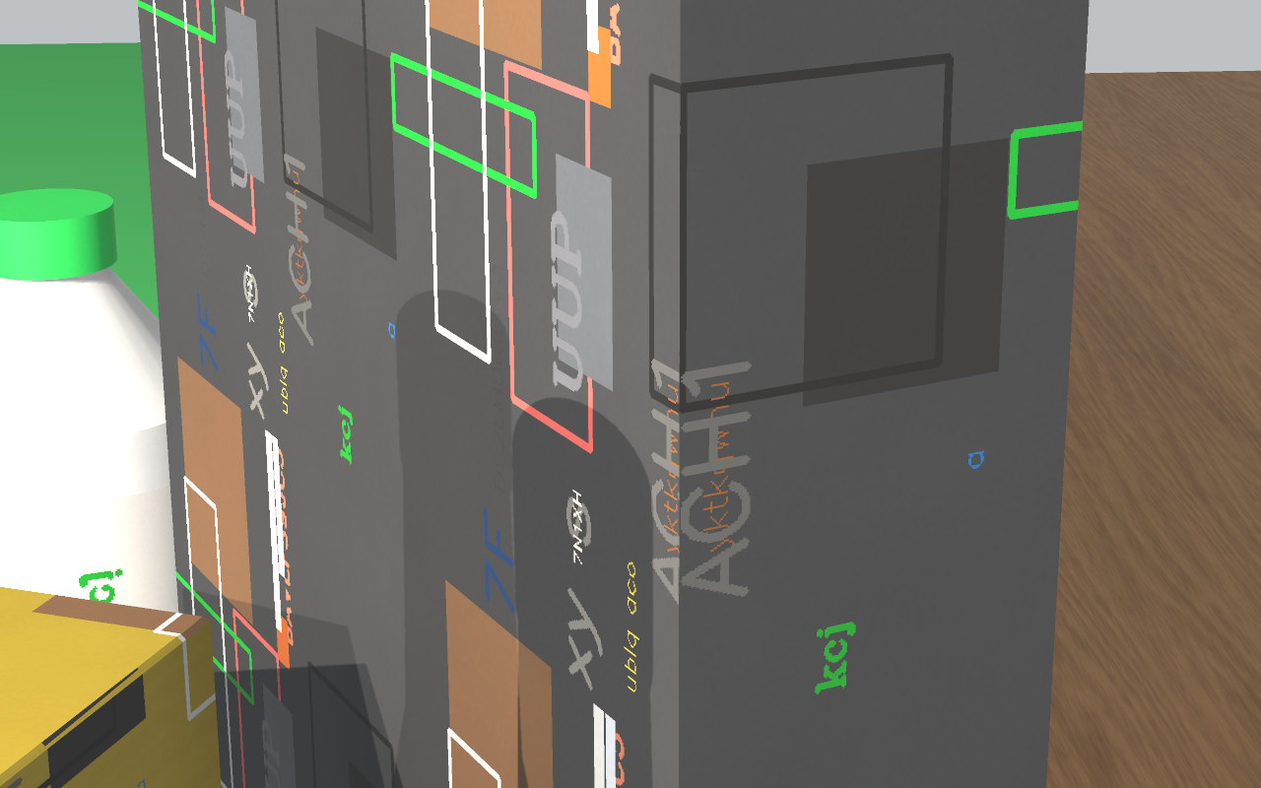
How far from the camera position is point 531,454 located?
1.032 feet

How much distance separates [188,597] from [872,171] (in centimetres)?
22.1

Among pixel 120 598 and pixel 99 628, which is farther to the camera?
pixel 120 598

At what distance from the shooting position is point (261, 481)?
16.26 inches

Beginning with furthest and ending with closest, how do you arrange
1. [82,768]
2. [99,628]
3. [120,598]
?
[120,598], [99,628], [82,768]

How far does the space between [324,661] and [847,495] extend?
134 mm

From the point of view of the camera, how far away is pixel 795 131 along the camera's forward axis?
274mm

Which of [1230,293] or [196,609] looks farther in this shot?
[1230,293]

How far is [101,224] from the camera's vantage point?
544 mm

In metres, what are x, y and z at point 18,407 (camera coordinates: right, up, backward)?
(-0.131, -0.003, -0.533)

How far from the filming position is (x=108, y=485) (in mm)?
538

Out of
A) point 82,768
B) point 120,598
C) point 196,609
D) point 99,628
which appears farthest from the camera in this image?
point 120,598

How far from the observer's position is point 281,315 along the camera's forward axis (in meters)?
0.391

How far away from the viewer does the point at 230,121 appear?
0.399m

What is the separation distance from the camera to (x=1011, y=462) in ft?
0.991

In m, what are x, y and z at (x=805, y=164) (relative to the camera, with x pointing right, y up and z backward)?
(0.019, 0.025, -0.276)

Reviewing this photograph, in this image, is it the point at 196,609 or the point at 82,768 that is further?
the point at 196,609

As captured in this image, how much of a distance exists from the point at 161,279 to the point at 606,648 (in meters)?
0.172

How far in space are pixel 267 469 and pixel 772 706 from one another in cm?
14.0

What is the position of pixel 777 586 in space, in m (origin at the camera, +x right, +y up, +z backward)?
(0.017, -0.022, -0.290)

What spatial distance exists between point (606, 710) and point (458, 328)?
56 mm

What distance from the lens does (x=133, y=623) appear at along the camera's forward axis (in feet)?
1.156

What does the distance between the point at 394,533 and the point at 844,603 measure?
0.089m
